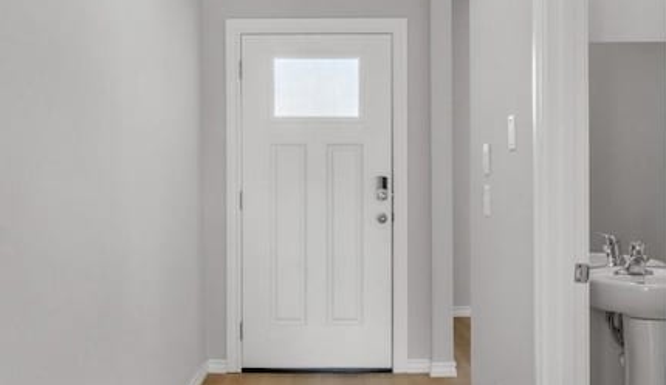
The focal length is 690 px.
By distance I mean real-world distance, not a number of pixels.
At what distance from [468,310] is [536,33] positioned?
3617mm

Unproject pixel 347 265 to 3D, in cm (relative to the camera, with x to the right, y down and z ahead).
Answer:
(8, 41, 394)

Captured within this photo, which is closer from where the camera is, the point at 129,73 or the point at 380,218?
the point at 129,73

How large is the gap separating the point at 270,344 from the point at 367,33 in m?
1.86

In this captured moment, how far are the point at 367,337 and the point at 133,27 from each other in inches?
89.2

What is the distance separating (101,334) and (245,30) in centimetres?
224

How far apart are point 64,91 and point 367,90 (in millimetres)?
2300

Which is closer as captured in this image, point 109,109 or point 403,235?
point 109,109

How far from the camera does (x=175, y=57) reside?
320cm

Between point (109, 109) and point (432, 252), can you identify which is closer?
point (109, 109)

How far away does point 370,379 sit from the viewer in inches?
151

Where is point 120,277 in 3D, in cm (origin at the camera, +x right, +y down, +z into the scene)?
(-71, 28, 229)

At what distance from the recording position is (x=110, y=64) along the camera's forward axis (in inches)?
87.0

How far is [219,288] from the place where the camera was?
394cm

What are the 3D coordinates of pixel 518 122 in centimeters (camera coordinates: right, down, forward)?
(60, -23, 226)

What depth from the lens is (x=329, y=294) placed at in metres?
3.95

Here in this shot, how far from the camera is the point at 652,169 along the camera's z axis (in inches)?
114

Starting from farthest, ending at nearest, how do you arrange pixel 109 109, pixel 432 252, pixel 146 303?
pixel 432 252 → pixel 146 303 → pixel 109 109

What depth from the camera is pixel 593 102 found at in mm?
2873

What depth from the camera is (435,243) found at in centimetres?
387

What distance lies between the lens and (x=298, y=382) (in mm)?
3767

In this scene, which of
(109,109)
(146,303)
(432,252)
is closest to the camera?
(109,109)

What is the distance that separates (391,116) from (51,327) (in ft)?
8.31
